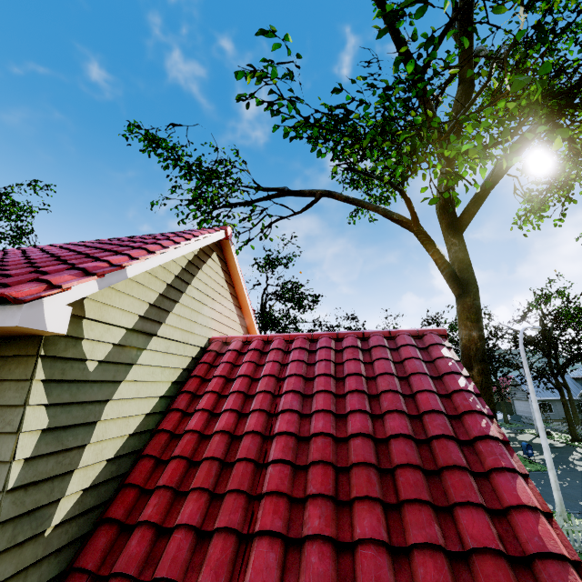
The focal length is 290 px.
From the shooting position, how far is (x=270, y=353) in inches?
245

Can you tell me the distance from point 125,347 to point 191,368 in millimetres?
1998

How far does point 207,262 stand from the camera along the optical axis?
718cm

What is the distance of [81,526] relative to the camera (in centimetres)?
345

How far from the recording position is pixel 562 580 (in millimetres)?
2609

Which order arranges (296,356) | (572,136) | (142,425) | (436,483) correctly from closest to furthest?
1. (436,483)
2. (142,425)
3. (296,356)
4. (572,136)

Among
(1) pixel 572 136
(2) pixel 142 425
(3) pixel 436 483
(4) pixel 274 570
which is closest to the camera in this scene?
(4) pixel 274 570

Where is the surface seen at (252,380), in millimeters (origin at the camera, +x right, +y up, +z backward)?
(-747, -1730, -5621)

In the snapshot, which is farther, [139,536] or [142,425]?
[142,425]

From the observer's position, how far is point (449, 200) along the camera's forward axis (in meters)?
12.7

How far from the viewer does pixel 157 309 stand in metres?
5.13

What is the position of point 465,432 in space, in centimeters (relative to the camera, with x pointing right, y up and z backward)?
(244, -198, -408)

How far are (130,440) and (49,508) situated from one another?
1223mm

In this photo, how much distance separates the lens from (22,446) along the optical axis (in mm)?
2883

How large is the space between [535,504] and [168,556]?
4018 mm

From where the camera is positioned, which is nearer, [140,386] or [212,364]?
[140,386]

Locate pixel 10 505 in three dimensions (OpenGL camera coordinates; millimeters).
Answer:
(-2653, -2025, -2752)

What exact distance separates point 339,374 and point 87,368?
395cm

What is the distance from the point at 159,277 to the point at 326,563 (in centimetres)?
464

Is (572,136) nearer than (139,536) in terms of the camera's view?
No

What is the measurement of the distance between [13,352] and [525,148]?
15.1 meters

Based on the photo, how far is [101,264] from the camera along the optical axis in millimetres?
3812

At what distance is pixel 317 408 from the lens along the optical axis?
468 cm
